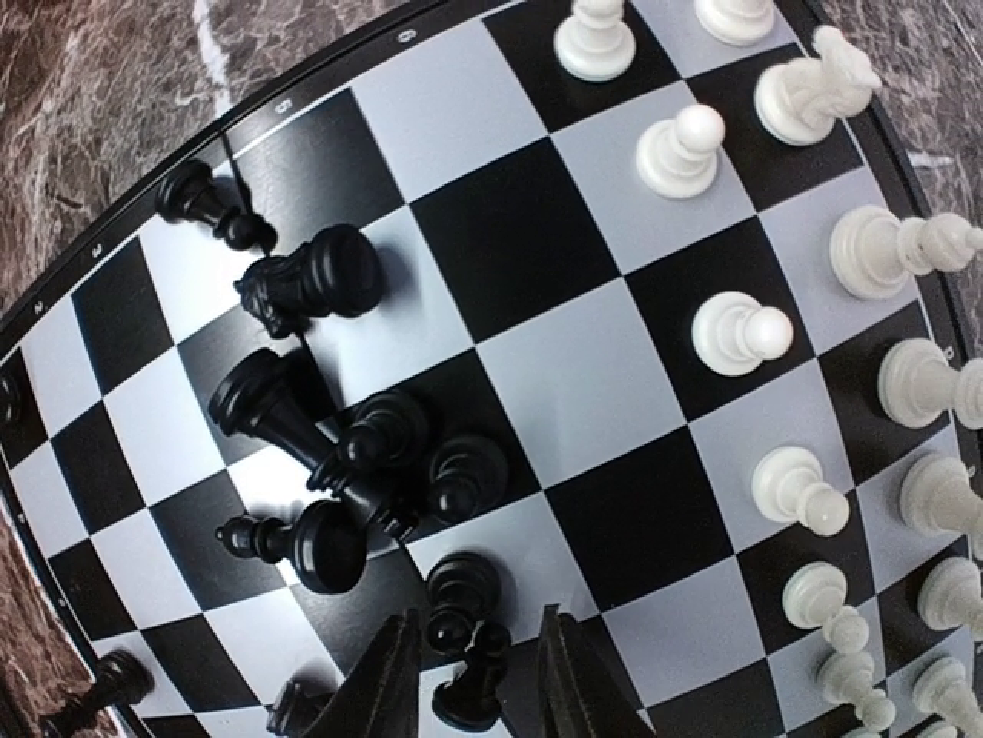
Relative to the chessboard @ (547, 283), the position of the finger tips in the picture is lower.
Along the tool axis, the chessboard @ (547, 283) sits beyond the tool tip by 3.4 centimetres.
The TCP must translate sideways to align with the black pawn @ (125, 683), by 10.8 centimetres left.
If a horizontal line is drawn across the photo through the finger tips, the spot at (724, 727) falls below it.
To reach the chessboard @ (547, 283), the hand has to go right.
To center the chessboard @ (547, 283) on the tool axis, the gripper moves 1.3 centimetres right and 5.9 centimetres up.
